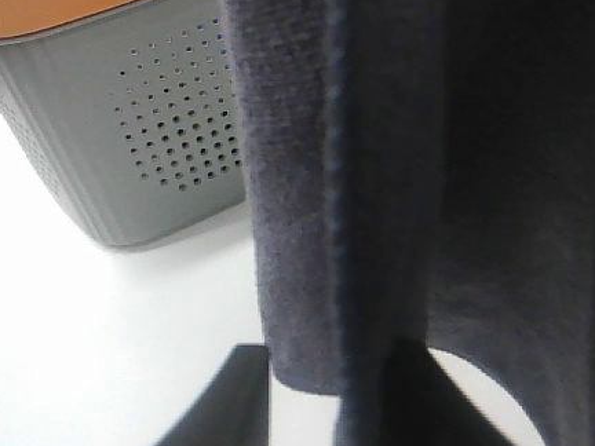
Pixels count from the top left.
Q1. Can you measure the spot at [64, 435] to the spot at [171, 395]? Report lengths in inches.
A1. Straight line: 2.1 in.

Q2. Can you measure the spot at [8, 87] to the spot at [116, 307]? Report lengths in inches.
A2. Straight line: 5.0 in.

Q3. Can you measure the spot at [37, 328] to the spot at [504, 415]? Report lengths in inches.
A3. Straight line: 9.8 in.

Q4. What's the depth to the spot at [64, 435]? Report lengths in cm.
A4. Roughly 33.5 cm.

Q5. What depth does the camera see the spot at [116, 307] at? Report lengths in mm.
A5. It's about 387 mm away.

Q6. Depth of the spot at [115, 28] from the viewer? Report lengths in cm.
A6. I'd say 32.9 cm.

